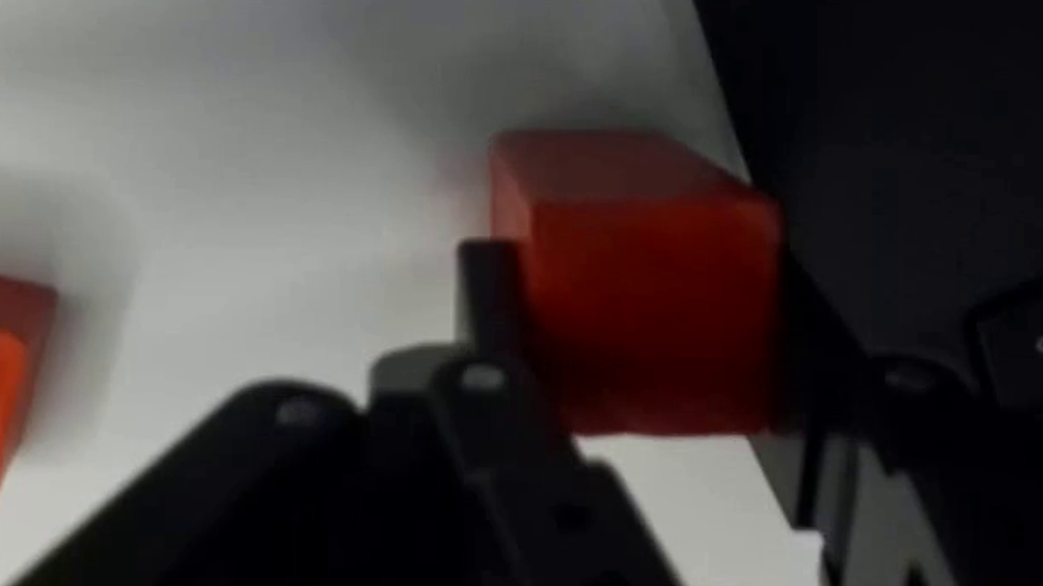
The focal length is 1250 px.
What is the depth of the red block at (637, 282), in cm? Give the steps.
Actual span ≈ 3.1 cm
Endpoints: (520, 284), (781, 281)
Apparent span = √((781 − 520)² + (284 − 281)²) = 261 px
Depth = focal length × actual span / apparent span = 1250 × 3.1 / 261 = 14.8 cm
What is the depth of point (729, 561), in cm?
22.1
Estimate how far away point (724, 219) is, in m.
0.145
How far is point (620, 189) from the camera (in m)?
0.153
